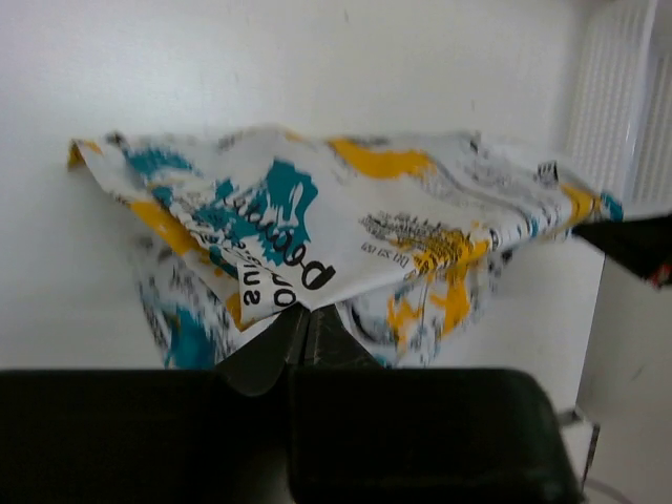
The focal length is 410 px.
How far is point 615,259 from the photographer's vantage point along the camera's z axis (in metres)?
0.418

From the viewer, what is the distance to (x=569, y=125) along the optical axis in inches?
24.83

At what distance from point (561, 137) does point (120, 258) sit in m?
0.635

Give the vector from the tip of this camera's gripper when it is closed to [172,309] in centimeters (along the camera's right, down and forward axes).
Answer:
(-13.8, 3.4, 22.7)

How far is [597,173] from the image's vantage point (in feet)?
1.949

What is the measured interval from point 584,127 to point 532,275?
235mm

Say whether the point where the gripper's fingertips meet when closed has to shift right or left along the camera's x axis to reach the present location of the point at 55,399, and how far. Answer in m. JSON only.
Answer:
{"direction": "left", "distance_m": 0.016}

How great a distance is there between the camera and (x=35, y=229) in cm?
32.5

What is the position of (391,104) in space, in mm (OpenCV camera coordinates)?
(71, -170, 467)

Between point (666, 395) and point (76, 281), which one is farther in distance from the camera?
point (666, 395)

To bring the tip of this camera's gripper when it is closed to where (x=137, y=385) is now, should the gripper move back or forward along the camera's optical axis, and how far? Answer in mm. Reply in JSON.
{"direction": "back", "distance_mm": 116}

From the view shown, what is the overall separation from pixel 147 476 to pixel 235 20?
41.8 cm

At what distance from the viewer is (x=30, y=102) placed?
31.0cm

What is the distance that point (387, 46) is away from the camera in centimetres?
45.3

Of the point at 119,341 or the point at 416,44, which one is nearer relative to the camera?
the point at 119,341

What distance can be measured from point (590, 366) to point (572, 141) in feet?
1.523

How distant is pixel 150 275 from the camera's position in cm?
37.2

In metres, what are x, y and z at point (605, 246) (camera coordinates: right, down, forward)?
(0.289, -0.008, 0.425)

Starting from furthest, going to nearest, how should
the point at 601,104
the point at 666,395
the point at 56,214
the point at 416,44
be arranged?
the point at 666,395, the point at 601,104, the point at 416,44, the point at 56,214

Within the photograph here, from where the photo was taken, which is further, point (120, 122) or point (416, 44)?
point (416, 44)

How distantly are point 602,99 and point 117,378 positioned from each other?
2.407 ft

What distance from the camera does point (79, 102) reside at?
0.325 meters

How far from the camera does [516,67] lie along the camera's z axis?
55.8 centimetres

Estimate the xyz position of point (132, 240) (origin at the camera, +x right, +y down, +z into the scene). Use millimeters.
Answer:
(-173, -11, 361)

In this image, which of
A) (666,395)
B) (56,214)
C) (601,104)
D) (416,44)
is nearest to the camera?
(56,214)

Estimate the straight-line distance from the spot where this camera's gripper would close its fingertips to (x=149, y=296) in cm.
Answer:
27.6

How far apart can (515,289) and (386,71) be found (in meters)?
0.382
